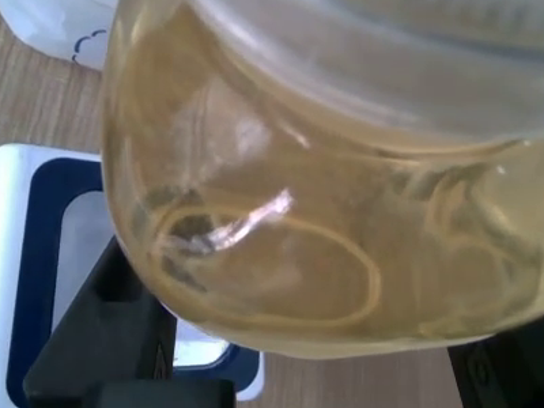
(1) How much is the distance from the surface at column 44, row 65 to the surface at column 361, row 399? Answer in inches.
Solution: ~10.9 inches
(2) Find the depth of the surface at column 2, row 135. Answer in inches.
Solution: ~7.8 inches
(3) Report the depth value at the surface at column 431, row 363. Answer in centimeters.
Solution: ~34.9 centimeters
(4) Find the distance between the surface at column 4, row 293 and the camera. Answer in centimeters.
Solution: ~14.2 centimeters
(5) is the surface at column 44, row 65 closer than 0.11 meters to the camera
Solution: no
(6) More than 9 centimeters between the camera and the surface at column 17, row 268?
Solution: yes
